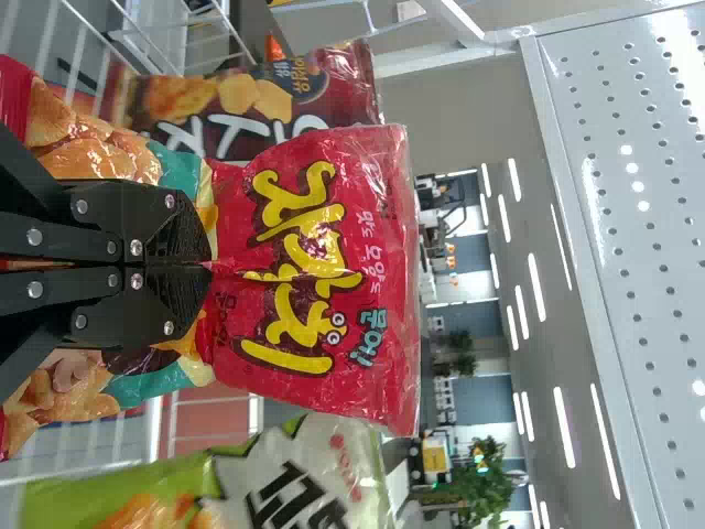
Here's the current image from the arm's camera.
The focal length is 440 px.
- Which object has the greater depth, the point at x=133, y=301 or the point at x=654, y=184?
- The point at x=654, y=184
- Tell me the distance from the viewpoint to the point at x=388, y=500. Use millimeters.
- Roughly 288 millimeters
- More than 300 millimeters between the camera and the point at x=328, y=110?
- Yes
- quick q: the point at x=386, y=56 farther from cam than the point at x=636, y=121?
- Yes
